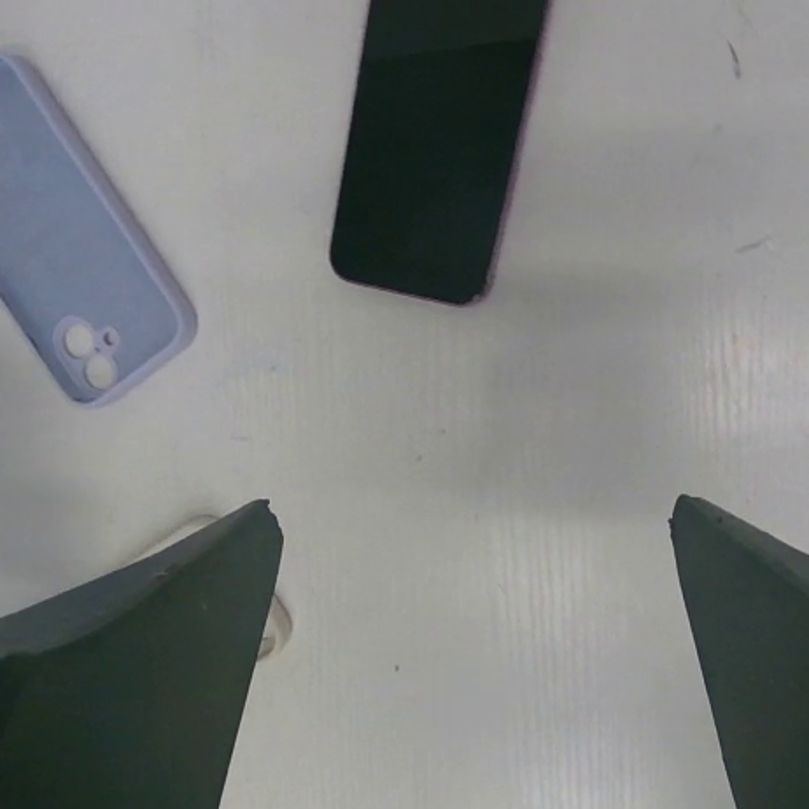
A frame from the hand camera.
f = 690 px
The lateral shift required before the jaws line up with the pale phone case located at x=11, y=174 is 21 centimetres left.
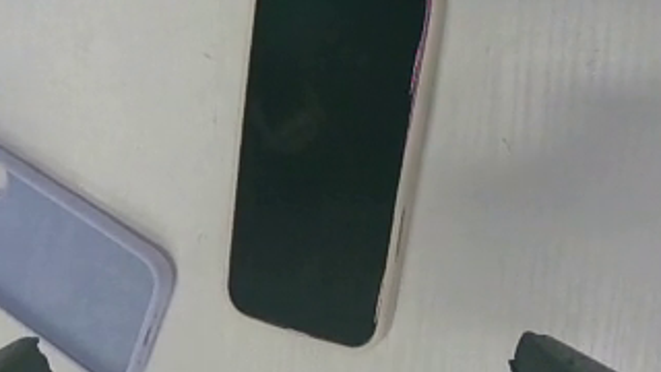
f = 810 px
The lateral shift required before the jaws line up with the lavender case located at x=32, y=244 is 13 centimetres left.
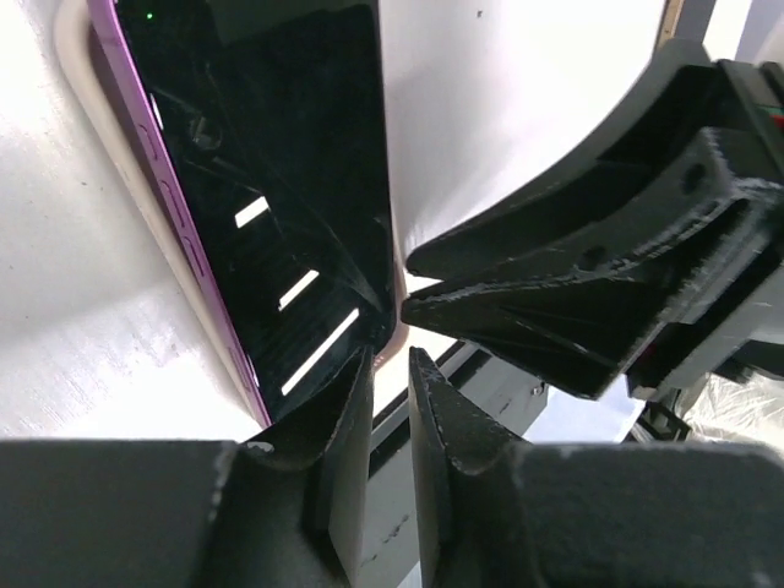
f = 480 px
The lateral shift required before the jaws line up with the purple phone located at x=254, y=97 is 3 centimetres left.
